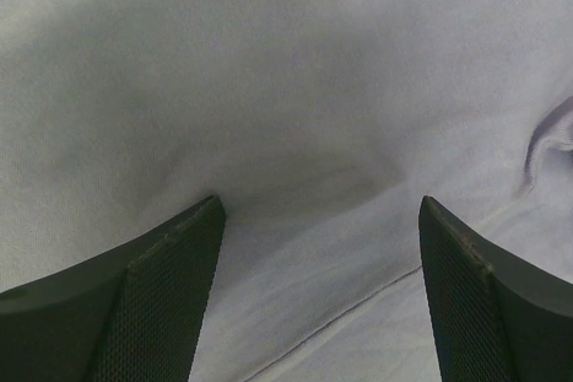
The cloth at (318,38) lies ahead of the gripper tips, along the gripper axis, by 4 cm.
